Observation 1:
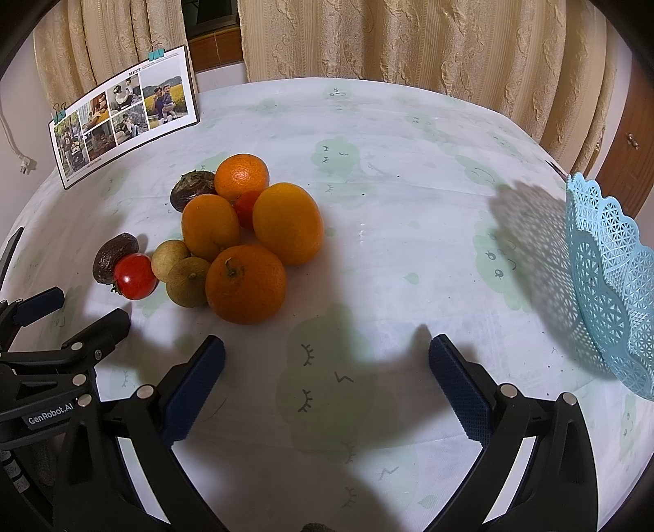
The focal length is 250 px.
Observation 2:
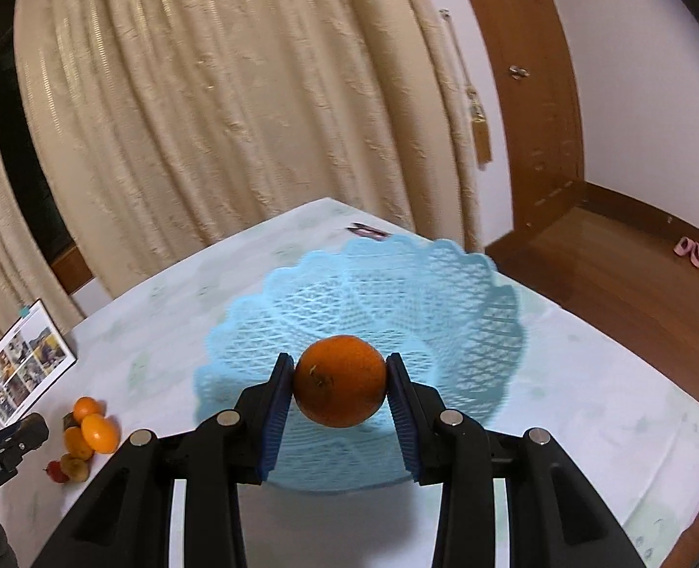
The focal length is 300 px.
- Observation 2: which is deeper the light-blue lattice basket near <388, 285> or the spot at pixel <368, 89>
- The spot at pixel <368, 89>
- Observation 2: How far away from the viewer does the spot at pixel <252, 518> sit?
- About 13.7 centimetres
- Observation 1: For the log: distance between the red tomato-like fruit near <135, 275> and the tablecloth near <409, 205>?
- About 18.9 centimetres
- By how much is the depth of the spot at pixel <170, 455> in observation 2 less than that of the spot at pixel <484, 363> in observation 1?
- 4.1 centimetres
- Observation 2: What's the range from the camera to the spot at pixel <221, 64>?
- About 49.8 centimetres
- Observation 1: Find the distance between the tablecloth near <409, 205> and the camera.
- About 17.2 centimetres
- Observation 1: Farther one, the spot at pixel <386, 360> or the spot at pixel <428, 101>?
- The spot at pixel <428, 101>
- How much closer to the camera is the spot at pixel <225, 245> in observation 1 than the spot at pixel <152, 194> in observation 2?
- 50.2 centimetres
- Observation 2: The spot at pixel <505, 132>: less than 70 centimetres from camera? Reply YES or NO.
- NO
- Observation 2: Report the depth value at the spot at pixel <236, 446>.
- About 6.8 centimetres
